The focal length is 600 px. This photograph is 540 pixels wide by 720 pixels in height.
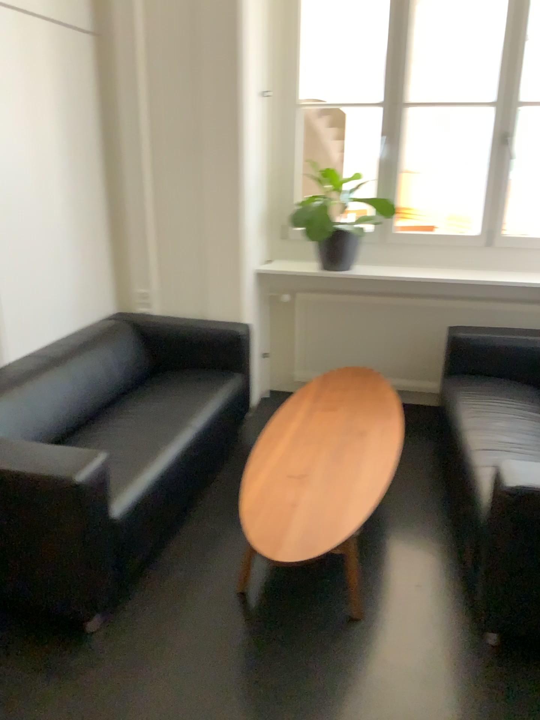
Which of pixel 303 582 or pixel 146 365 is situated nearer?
pixel 303 582

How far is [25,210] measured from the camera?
105 inches

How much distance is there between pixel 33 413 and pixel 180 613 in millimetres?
980

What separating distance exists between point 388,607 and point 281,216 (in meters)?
2.44

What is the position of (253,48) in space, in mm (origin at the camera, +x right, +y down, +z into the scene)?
(-81, -1568, 3096)

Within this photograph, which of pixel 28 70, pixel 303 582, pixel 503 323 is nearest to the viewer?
pixel 303 582

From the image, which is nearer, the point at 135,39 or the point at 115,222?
the point at 135,39

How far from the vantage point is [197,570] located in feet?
7.69

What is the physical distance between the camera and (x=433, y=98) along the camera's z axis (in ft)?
11.2

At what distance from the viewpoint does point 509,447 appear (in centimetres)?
242

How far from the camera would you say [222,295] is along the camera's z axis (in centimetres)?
355

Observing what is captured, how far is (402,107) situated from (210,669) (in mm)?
3038

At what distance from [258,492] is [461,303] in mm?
1986

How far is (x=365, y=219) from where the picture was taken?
3514 mm

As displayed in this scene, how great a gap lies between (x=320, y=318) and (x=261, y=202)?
0.81 metres

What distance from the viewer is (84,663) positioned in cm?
193

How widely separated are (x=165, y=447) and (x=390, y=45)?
101 inches

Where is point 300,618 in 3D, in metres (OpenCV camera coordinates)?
(0.11, 0.94, 2.11)

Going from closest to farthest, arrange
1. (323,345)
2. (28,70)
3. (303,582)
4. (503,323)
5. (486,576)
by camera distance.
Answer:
1. (486,576)
2. (303,582)
3. (28,70)
4. (503,323)
5. (323,345)

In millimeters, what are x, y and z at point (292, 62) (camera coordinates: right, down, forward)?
(139, -1708, 3535)

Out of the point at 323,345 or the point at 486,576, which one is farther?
the point at 323,345

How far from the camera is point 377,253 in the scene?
3664 millimetres

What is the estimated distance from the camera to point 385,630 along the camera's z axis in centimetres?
207
